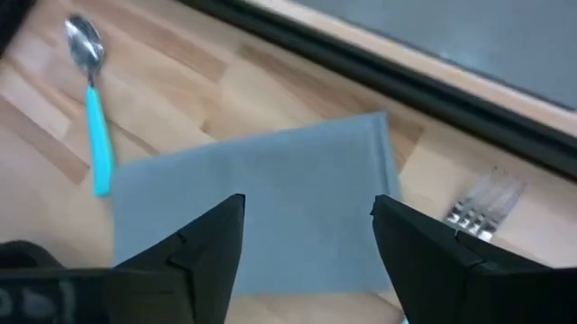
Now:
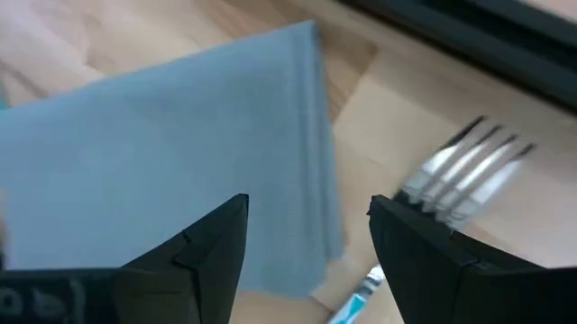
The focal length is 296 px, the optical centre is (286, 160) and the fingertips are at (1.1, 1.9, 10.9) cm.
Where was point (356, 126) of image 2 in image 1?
[414, 176]
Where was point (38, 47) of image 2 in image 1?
[158, 118]
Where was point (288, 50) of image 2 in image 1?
[367, 129]
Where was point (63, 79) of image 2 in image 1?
[178, 142]
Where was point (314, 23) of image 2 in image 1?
[386, 114]
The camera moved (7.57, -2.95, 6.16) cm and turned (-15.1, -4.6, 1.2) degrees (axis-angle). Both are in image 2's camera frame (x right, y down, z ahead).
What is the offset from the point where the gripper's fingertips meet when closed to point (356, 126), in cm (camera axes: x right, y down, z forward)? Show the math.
Match in image 1: (414, 176)
Lens distortion: small
Corrected for the turn = (414, 176) rotated by (15.1, 4.6, -1.2) degrees = (446, 93)
Disparity in x = 446 − 356 = 90 px
Pixels from centre = 446 − 286 = 160 px
Depth = (focal length × move right − pixels from centre × move ahead) ÷ disparity = (296 × 7.57 − 160 × 6.16) ÷ 90 = (2240.72 − 985.6) ÷ 90 = 1255.12 ÷ 90 = 13.9 cm
Right of the camera = (x − centre x) × depth ÷ focal length = (356 − 286) × 13.9 ÷ 296 = 3.3 cm
Down from the camera = (y − centre y) × depth ÷ focal length = (126 − 160) × 13.9 ÷ 296 = -1.6 cm
From the fingertips = (right, down, depth) − fingertips = (3.3, -1.6, 13.9) − (1.1, 1.9, 10.9) = (2.2, -3.5, 3.0) cm
Between the fingers? no
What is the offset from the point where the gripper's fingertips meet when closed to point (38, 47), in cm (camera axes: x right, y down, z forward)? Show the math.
Match in image 1: (158, 118)
Lens distortion: small
Corrected for the turn = (158, 118) rotated by (15.1, 4.6, -1.2) degrees = (175, 39)
Disparity in x = 175 − 38 = 137 px
Pixels from centre = 175 − 286 = -111 px
Depth = (focal length × move right − pixels from centre × move ahead) ÷ disparity = (296 × 7.57 − (-111) × 6.16) ÷ 137 = (2240.72 − (-683.76)) ÷ 137 = 2924.48 ÷ 137 = 21.3 cm
Right of the camera ≈ -18.1 cm
Down from the camera ≈ -8.3 cm
From the fingertips = (right, down, depth) − fingertips = (-18.1, -8.3, 21.3) − (1.1, 1.9, 10.9) = (-19.2, -10.2, 10.4) cm
Between the fingers? no
